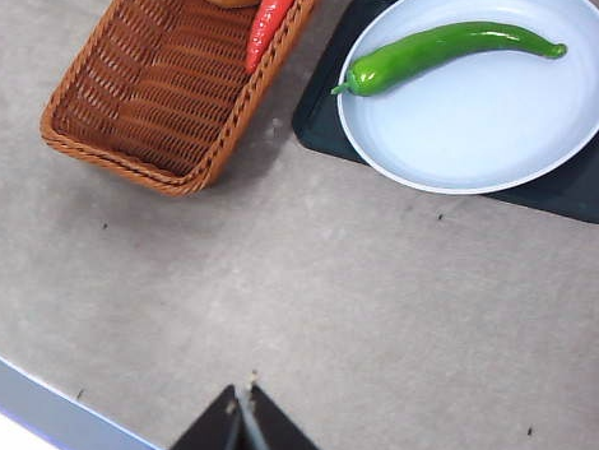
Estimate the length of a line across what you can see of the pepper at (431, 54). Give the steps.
Actual span: about 14.3 cm
Opposite edges: (347, 72), (535, 34)
Apparent span = sqrt((535 - 347)^2 + (72 - 34)^2) = 192 px
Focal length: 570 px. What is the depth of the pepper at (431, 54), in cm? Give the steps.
Distance = focal length * actual span / apparent span = 570 * 14.3 / 192 = 42.5 cm
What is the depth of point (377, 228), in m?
0.455
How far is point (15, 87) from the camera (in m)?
0.641
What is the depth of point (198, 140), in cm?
52.1
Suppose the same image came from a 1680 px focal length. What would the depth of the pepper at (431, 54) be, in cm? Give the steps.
Distance = focal length * actual span / apparent span = 1680 * 14.3 / 192 = 125.1 cm
